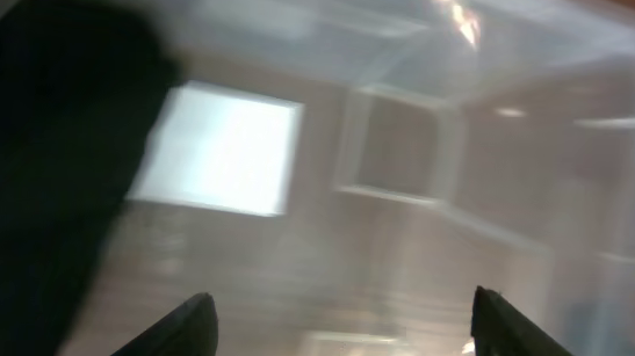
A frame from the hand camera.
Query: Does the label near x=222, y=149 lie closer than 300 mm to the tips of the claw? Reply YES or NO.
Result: YES
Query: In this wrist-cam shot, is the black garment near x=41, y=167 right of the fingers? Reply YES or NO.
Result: NO
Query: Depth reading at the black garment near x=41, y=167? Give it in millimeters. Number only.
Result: 218
